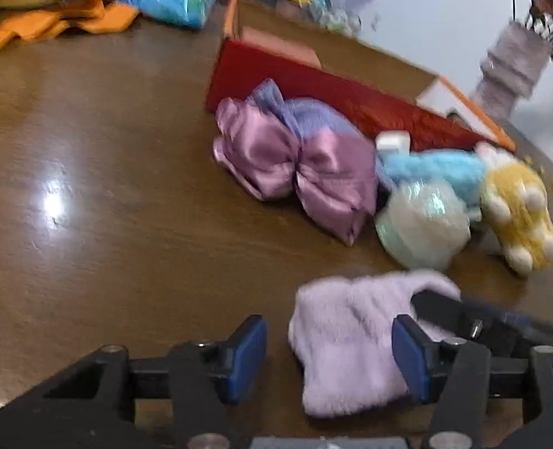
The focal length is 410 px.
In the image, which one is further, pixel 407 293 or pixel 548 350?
pixel 407 293

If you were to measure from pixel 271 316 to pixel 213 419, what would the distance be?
5.23 inches

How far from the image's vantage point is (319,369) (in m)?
0.155

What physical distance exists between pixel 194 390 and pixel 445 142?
37.3 centimetres

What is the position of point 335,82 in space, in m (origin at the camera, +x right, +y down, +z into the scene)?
(0.048, -0.120, 0.332)

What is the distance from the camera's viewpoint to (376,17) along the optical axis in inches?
76.57

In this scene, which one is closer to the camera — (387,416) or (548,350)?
(548,350)

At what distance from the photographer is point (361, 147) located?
27.0 cm

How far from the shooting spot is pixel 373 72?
0.551 meters

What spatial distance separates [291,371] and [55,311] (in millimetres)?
108

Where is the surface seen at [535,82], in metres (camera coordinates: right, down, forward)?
(0.553, -0.314, 0.730)

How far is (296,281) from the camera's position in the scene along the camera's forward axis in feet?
0.740

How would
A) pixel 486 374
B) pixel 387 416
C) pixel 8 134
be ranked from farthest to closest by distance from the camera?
pixel 8 134
pixel 387 416
pixel 486 374

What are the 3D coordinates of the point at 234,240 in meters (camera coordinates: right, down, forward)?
(-0.024, 0.009, 0.234)

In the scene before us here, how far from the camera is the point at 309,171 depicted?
0.259m

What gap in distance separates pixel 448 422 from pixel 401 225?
0.201 meters

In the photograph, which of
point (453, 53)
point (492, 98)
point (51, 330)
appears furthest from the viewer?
point (453, 53)

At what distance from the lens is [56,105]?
0.900 ft

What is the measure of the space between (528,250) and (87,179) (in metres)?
0.334

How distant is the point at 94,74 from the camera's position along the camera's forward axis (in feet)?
1.091

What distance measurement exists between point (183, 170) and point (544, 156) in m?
0.895

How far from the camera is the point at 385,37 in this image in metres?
1.818
